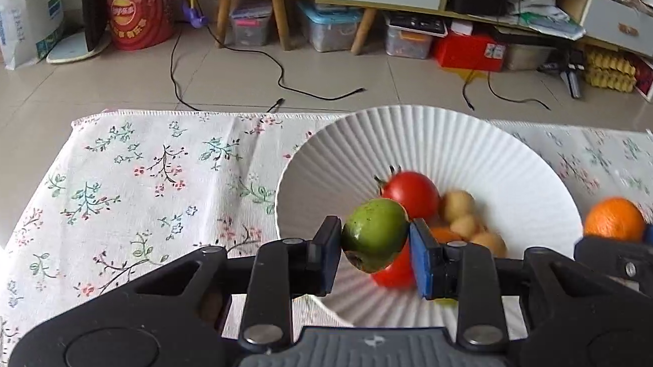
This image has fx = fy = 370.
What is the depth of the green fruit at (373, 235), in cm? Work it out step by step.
Physical size ~ 3.1 cm
Opposite edges: (352, 263), (398, 203)
Size in pixels = sqrt((398 - 352)**2 + (263 - 203)**2) = 76 px
Distance = focal length * physical size / size in pixels = 370 * 3.1 / 76 = 15.1 cm
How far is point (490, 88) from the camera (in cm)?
112.9
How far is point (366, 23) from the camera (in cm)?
113.9
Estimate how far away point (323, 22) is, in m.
1.114
